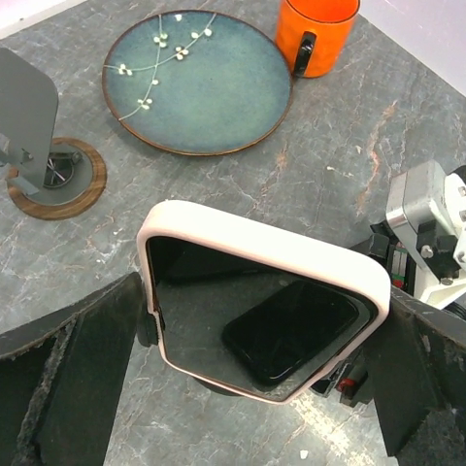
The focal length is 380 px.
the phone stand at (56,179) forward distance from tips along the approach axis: 197 mm
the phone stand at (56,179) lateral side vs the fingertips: left
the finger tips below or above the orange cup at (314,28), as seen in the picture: below
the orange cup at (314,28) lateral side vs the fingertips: right
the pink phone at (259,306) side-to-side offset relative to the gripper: right by 4 mm
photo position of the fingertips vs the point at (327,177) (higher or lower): lower
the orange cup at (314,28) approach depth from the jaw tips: 346 mm
